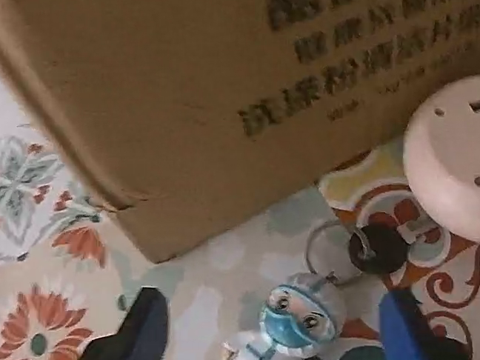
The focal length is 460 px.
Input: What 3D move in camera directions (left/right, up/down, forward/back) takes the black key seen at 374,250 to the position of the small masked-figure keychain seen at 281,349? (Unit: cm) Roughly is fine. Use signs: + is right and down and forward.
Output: -3, 3, -3
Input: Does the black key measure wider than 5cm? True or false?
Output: False.
